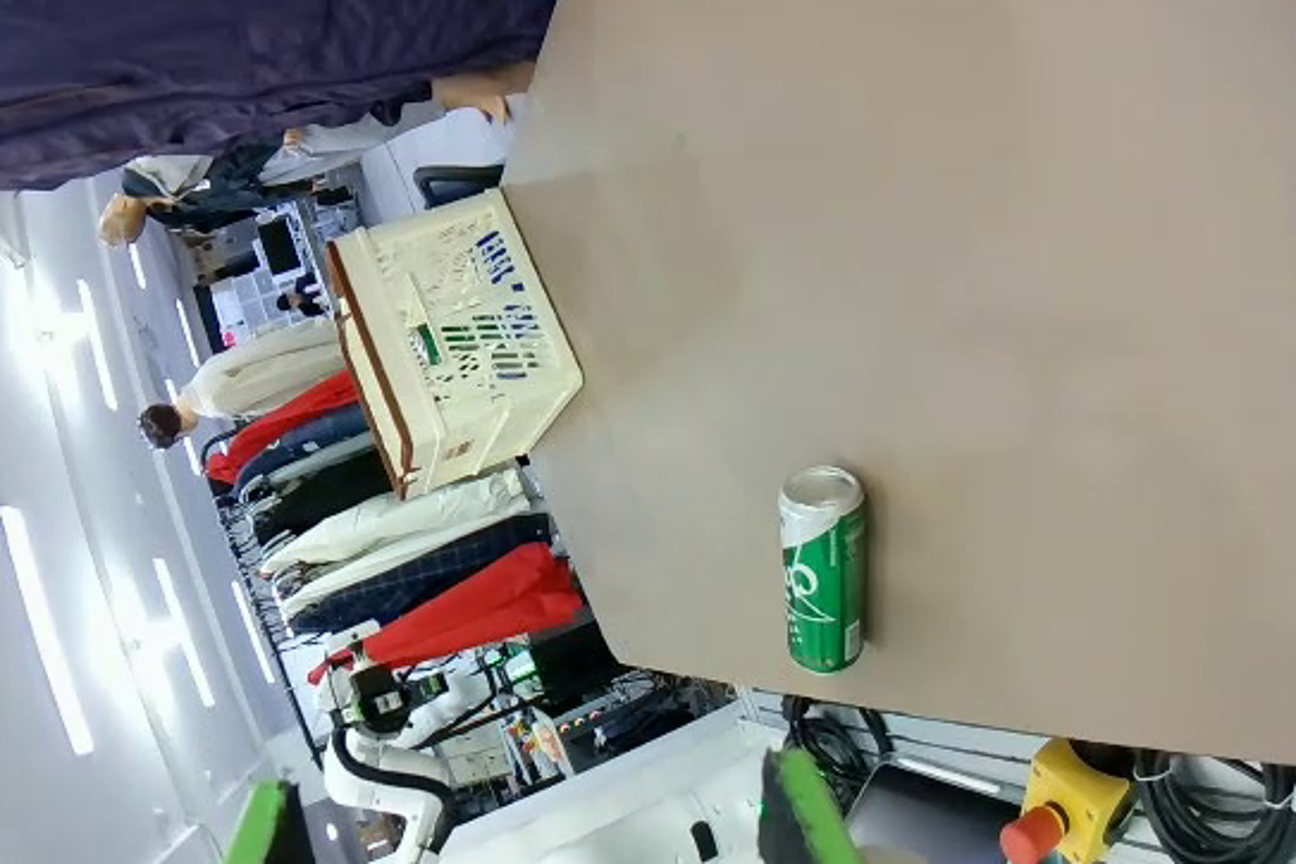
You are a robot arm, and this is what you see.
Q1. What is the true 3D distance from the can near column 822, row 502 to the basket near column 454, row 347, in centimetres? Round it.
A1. 48

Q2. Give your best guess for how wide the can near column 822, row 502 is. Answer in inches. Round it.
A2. 2

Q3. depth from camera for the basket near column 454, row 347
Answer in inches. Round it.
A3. 35

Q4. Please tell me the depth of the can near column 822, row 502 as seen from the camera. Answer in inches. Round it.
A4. 20

